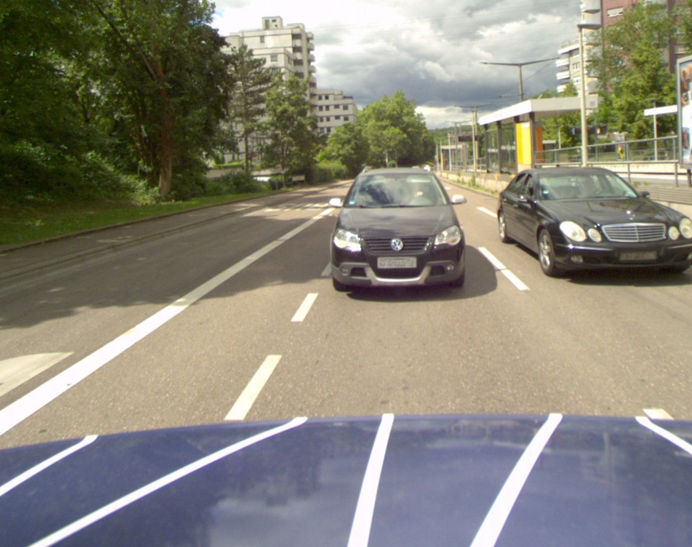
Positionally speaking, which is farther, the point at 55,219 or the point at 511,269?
the point at 55,219

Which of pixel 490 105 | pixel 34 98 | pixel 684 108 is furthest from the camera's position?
pixel 490 105

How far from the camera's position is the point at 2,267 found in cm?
938

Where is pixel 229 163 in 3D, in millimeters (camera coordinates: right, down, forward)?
(-16120, -15536, 69248)

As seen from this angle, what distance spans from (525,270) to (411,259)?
2.63 m

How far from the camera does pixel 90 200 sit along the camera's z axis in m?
20.6

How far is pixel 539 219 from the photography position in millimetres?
6893

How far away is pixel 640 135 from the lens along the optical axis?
4209cm

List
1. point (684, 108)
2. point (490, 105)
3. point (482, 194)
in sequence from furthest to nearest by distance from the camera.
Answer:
point (490, 105) > point (482, 194) > point (684, 108)

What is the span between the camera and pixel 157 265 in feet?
31.0

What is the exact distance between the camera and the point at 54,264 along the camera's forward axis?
9344mm

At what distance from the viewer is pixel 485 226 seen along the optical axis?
42.8 feet

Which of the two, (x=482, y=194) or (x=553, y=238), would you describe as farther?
(x=482, y=194)

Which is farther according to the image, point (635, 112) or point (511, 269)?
point (635, 112)

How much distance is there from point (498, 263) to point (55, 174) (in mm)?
19848

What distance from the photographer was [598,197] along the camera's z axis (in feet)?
27.0

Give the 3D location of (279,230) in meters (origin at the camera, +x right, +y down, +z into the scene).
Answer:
(-1.78, -1.23, 13.76)

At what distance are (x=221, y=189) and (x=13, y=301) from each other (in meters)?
26.7

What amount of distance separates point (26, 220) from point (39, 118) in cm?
574

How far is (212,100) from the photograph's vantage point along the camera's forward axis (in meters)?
23.5

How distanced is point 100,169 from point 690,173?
23.0m

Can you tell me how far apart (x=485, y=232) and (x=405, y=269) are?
6.48 metres

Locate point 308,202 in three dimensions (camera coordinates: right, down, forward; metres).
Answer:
(-1.82, -3.58, 24.51)
